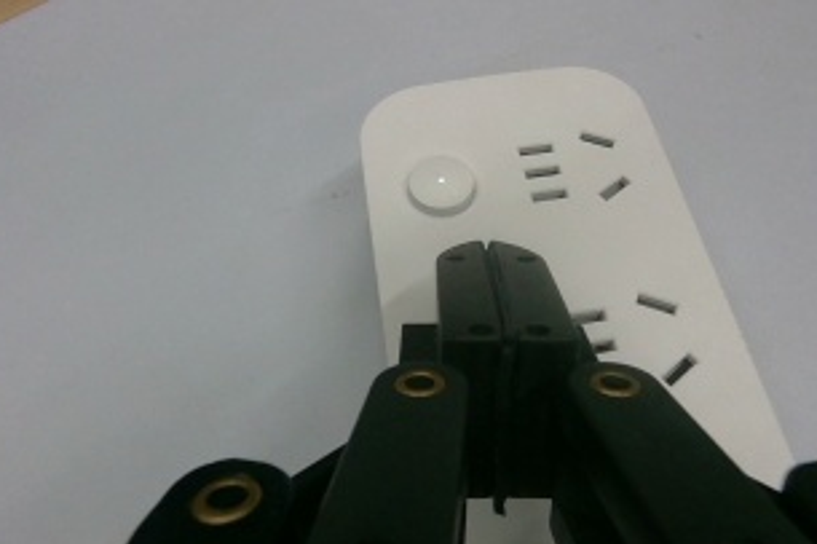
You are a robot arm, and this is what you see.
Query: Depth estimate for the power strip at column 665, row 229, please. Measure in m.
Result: 0.123
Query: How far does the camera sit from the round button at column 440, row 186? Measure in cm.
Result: 12.8
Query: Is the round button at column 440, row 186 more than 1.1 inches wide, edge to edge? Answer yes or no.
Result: no
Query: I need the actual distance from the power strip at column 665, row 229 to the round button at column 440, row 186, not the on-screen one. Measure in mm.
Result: 49
